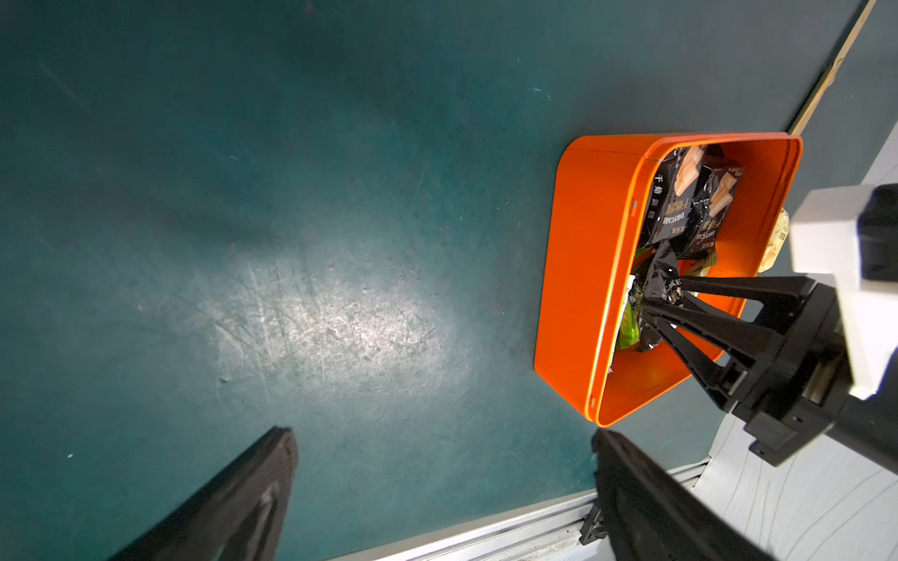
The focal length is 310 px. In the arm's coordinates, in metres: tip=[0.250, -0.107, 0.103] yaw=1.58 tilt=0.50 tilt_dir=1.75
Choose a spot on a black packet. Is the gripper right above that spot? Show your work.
Black packet: pixel (715, 191)
Going straight down, the gripper lands at: (365, 312)
Gap right in the picture ≈ 0.260 m
Gap up in the picture ≈ 0.047 m
Picture right, in the arm's axes = (cos(yaw), sin(yaw)) = (cos(1.58), sin(1.58)) = (-0.009, 1.000)
Picture up, in the arm's axes = (-sin(yaw), cos(yaw)) = (-1.000, -0.009)
Move = gap right · picture right + gap up · picture up = 0.260 · (-0.009, 1.000) + 0.047 · (-1.000, -0.009) = (-0.049, 0.260) m
Goal = tip + move = (0.250, -0.107) + (-0.049, 0.260) = (0.201, 0.153) m
Length of the move = √((-0.049)² + 0.260²) = 0.265 m
Lined up (within 0.02 m)? 0.265 ≥ 0.02, so no
